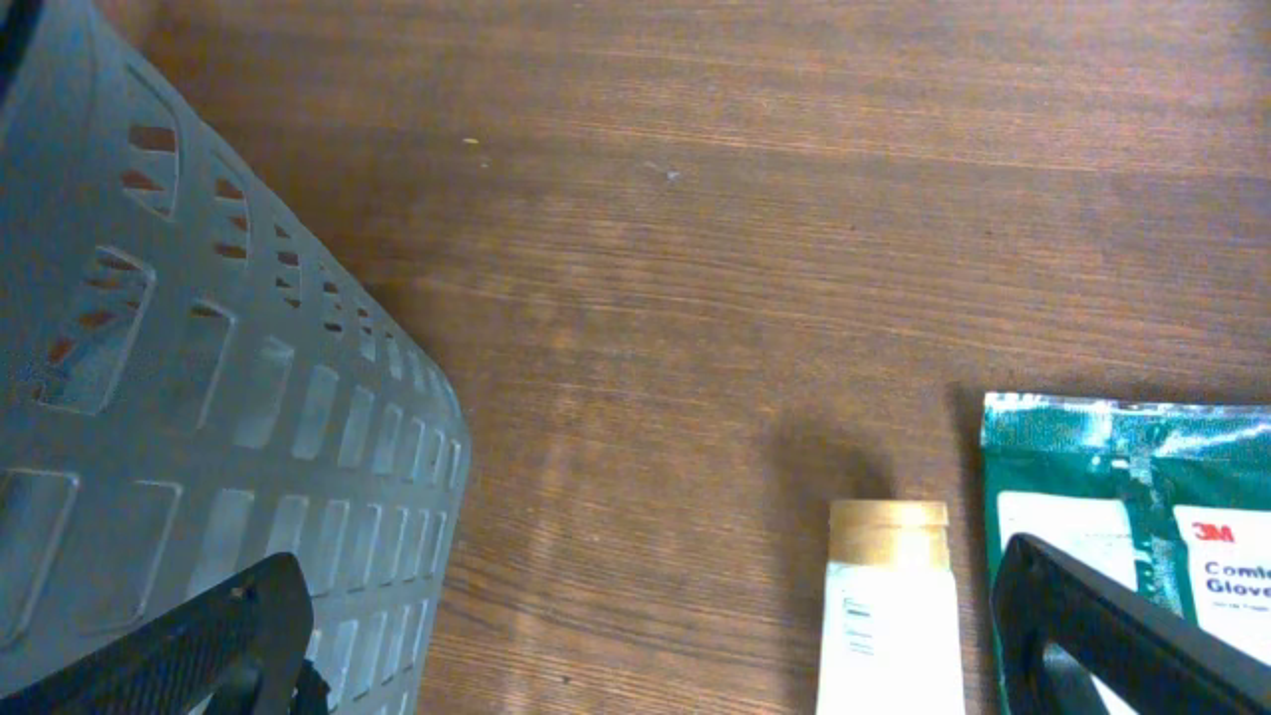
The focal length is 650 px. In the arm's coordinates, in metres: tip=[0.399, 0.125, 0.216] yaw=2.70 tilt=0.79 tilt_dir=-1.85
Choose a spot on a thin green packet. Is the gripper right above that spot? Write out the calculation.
Thin green packet: at (1127, 479)
Where the gripper would land: (709, 577)
Gap right in the picture ≈ 0.184 m
Gap up in the picture ≈ 0.041 m
Picture right, in the arm's axes = (cos(yaw), sin(yaw)) = (cos(2.70), sin(2.70)) = (-0.904, 0.427)
Picture up, in the arm's axes = (-sin(yaw), cos(yaw)) = (-0.427, -0.904)
Move = gap right · picture right + gap up · picture up = 0.184 · (-0.904, 0.427) + 0.041 · (-0.427, -0.904) = (-0.184, 0.042) m
Target = tip + move = (0.399, 0.125) + (-0.184, 0.042) = (0.215, 0.167) m
Distance to move = √((-0.184)² + 0.042²) = 0.189 m
Lined up (within 0.02 m)? 0.189 ≥ 0.02, so no
